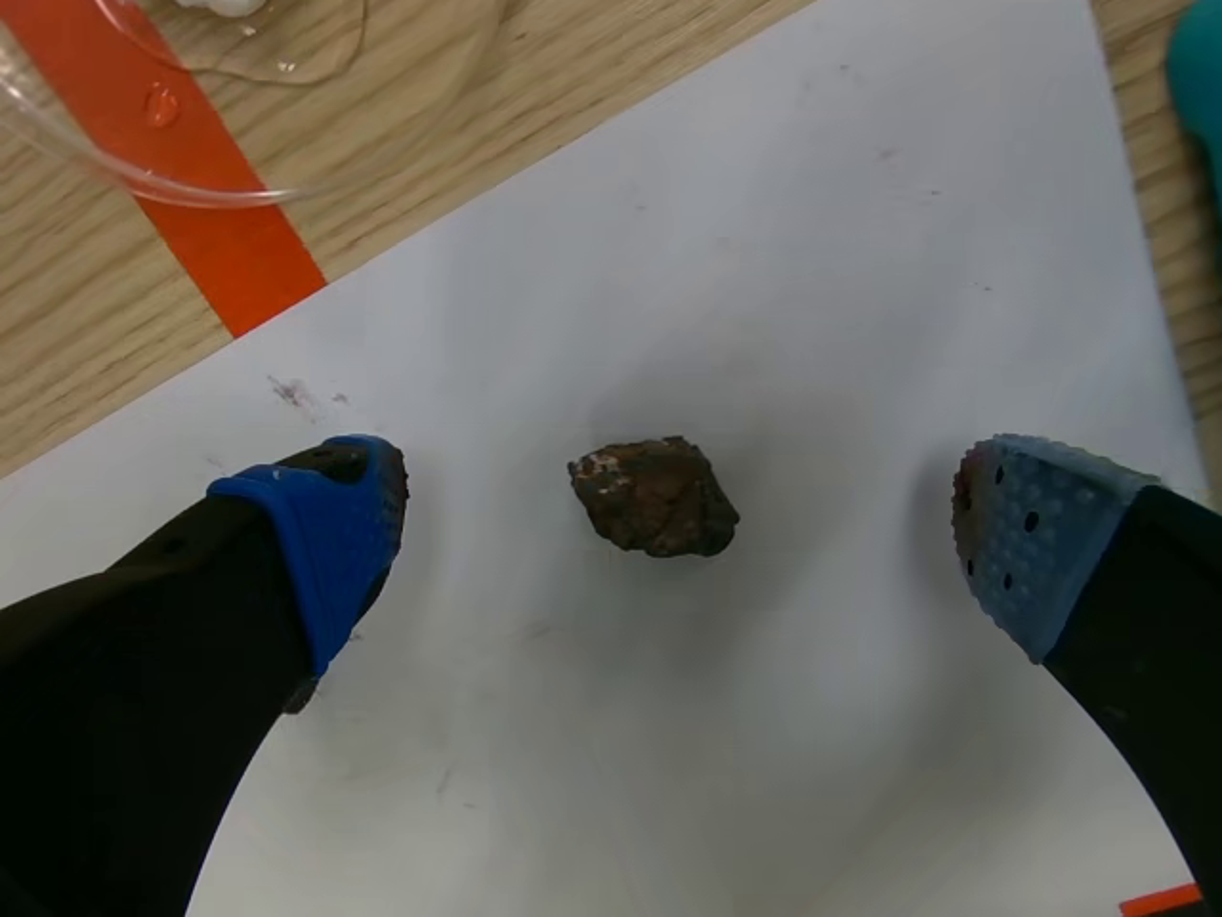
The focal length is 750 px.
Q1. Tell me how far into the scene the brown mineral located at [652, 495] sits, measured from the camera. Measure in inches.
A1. Looks like 4.5 in.

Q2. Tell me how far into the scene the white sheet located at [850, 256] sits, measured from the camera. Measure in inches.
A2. Looks like 4.6 in.

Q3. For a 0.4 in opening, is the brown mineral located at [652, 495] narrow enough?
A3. No.

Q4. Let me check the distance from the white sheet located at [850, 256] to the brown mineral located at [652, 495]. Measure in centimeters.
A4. 4.9 cm

